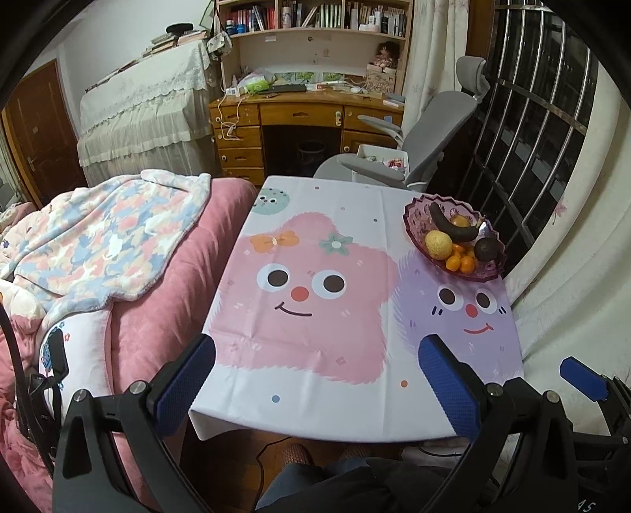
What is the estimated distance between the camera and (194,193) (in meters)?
0.813

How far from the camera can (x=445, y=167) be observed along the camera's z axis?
1011mm

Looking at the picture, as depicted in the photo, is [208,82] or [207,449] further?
[208,82]

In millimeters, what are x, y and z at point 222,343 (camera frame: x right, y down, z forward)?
(-161, 134, 392)

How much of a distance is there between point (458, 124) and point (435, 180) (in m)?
0.576

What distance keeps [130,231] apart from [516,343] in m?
1.247

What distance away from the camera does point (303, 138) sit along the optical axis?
169.7 centimetres

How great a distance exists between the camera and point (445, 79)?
72.1 cm

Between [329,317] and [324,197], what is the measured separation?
34.7cm

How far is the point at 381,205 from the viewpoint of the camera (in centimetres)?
62.2

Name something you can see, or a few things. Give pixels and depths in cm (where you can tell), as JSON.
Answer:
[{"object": "patterned blanket", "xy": [103, 241]}, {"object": "dark avocado", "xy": [486, 249], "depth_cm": 43.6}, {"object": "wooden desk", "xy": [300, 118], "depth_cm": 120.1}, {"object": "purple glass fruit bowl", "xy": [416, 231]}, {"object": "yellow round fruit", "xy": [439, 245], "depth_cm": 44.9}, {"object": "grey office chair", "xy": [414, 146]}]

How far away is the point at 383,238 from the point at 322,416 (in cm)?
40.2

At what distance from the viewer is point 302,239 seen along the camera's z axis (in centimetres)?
54.2

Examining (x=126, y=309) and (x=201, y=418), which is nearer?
(x=201, y=418)

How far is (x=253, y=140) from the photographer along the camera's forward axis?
4.387ft

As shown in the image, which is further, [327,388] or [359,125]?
[359,125]

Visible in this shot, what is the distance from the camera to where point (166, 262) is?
64.5 cm

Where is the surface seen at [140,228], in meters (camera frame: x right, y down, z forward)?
(-0.659, -0.148, 0.739)
